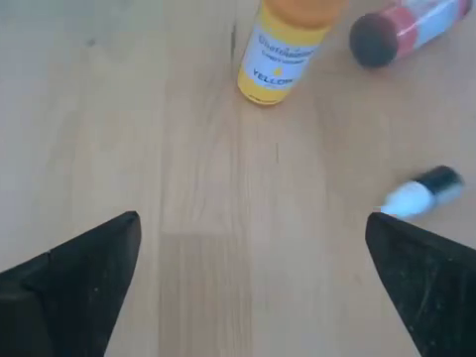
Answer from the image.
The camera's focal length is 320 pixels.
1. Advance the TCP 5.6 centimeters along its approach direction: would it remain short of the red bottle seen at x=411, y=24? (yes/no)
yes
2. Tell me whether the red bottle seen at x=411, y=24 is left or right of the end effector.
right
3. how much further does the gripper need to advance to be level with the small dark bottle seen at x=420, y=191
[cm] Leave out the unit.
7.0
4. So if I just push forward from here, do I pass within 3 centimeters of the yellow food coloring bottle seen at x=287, y=50? (yes/no)
no
